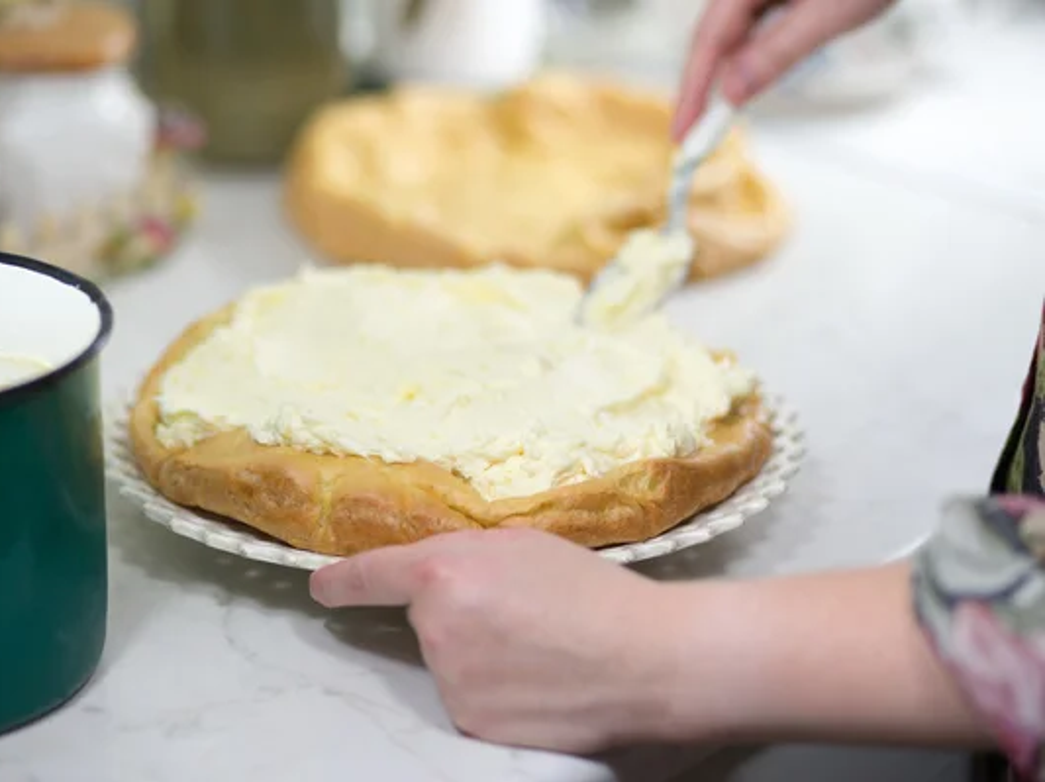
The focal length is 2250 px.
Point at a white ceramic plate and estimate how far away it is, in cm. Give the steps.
Pixel: (295, 557)
Opposite edges: (130, 498), (783, 487)
Apparent size = √((783 - 130)² + (498 - 487)²) = 653 px
True size ≈ 26.5 cm
Distance from the camera = focal length · true size / apparent size = 2250 · 26.5 / 653 = 91.3 cm
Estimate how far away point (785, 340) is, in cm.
119.8
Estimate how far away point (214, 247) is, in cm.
130.9
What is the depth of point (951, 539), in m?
0.754
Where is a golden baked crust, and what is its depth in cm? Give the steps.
Pixel: (424, 488)
Opposite edges: (136, 459), (730, 494)
Apparent size = √((730 - 136)² + (494 - 459)²) = 595 px
True size ≈ 23.5 cm
Distance from the camera = focal length · true size / apparent size = 2250 · 23.5 / 595 = 88.9 cm
